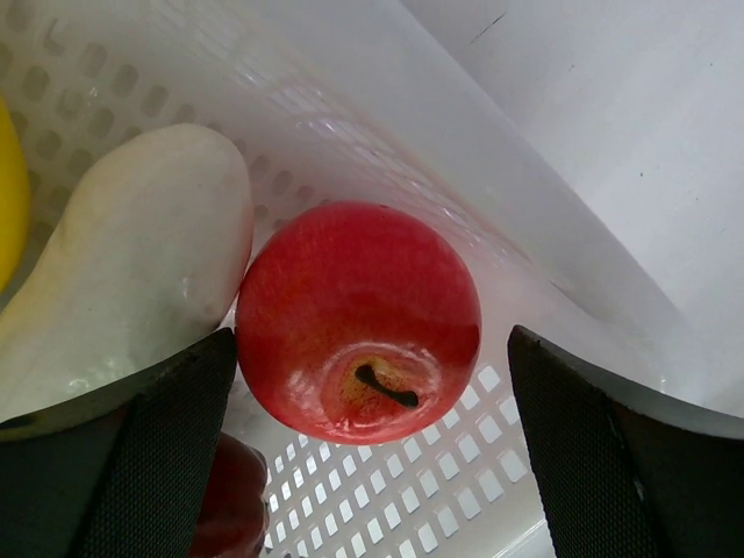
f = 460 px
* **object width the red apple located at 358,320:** 8 centimeters
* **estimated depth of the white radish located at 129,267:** 12 centimeters
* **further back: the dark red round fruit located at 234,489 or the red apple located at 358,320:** the dark red round fruit
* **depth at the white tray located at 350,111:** 16 centimeters
